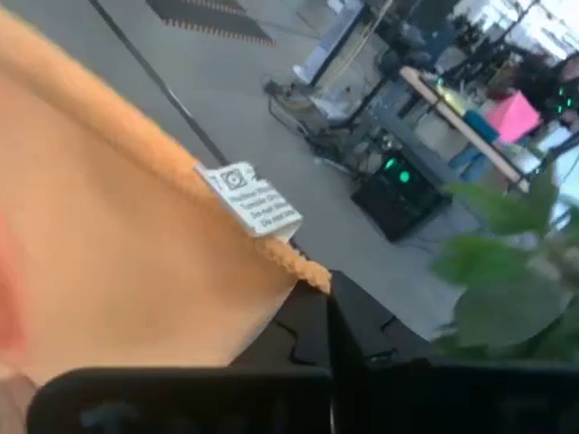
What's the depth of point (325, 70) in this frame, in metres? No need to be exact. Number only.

3.6

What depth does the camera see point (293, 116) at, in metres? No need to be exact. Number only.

3.2

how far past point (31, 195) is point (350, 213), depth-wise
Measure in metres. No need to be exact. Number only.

2.6

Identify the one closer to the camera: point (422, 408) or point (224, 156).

point (422, 408)

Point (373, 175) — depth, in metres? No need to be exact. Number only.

2.8

